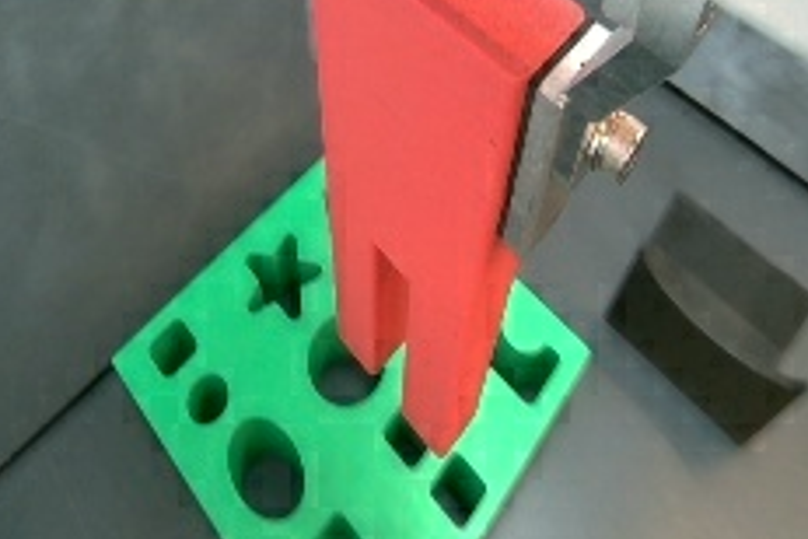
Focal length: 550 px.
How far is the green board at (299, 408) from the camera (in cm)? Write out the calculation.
Real size ~ 24.2 cm
Endpoints: (155, 320), (489, 524)
Apparent size = sqrt((489 - 155)**2 + (524 - 320)**2) = 391 px
Distance = focal length * real size / apparent size = 550 * 24.2 / 391 = 34.0 cm
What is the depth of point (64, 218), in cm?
37.5
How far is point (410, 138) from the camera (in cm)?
14.5
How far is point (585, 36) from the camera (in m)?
0.12
